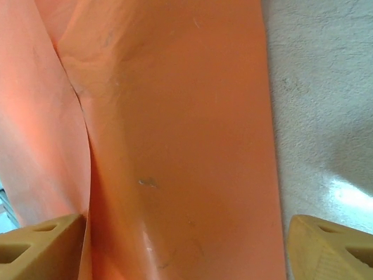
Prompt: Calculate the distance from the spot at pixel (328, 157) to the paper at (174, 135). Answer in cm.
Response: Roughly 5.9cm in a straight line.

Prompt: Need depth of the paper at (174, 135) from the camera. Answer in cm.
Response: Around 8.8cm.

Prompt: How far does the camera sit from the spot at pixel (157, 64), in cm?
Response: 8.1cm.

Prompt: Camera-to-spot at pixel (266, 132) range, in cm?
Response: 10.8cm.

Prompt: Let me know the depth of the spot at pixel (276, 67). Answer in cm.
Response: Approximately 10.2cm.

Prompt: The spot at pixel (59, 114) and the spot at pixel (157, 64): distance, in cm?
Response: Around 4.0cm.

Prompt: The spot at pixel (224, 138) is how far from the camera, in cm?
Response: The spot at pixel (224, 138) sits about 9.9cm away.

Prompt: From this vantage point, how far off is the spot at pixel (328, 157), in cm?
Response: Maybe 10.2cm.

